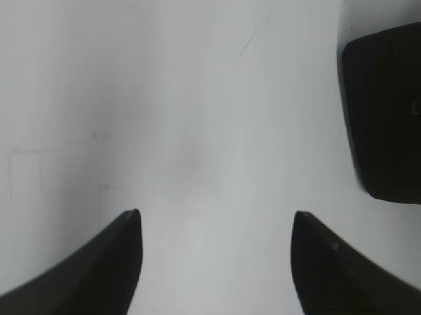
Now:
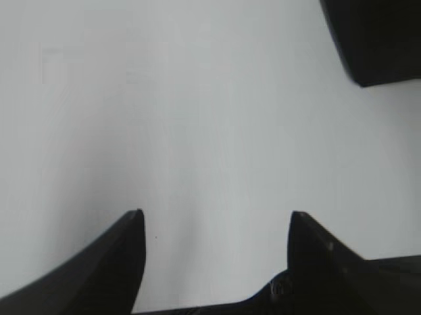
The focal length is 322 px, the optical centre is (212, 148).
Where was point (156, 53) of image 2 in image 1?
[134, 138]
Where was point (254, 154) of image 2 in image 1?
[242, 267]
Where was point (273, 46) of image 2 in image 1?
[278, 131]
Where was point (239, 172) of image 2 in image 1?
[224, 288]
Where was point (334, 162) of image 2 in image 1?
hidden
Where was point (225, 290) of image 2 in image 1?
out of view
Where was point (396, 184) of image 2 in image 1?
hidden
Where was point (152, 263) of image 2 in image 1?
out of view
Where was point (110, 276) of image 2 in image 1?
on the gripper
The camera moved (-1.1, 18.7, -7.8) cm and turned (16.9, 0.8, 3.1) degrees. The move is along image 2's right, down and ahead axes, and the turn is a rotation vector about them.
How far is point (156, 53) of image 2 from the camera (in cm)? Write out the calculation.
Same point in image 1: (134, 138)
Lens distortion: small
Without the rotation = (134, 138) rotated by (-16.9, -0.8, -3.1) degrees = (128, 240)
Disparity in y = 240 - 53 = 187 px
Pixels from centre = 240 - 148 = 92 px
Depth = (focal length * move down - pixels from centre * move ahead) / disparity = (322 * 18.7 - 92 * (-7.8)) / 187 = (6021.4 - (-717.6)) / 187 = 6739 / 187 = 36.0 cm
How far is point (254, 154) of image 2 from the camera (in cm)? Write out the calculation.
Same point in image 1: (242, 267)
Lens distortion: small
Without the rotation = (242, 267) rotated by (-16.9, -0.8, -3.1) degrees = (253, 390)
Disparity in y = 390 - 154 = 236 px
Pixels from centre = 390 - 148 = 242 px
Depth = (focal length * move down - pixels from centre * move ahead) / disparity = (322 * 18.7 - 242 * (-7.8)) / 236 = (6021.4 - (-1887.6)) / 236 = 7909 / 236 = 33.5 cm
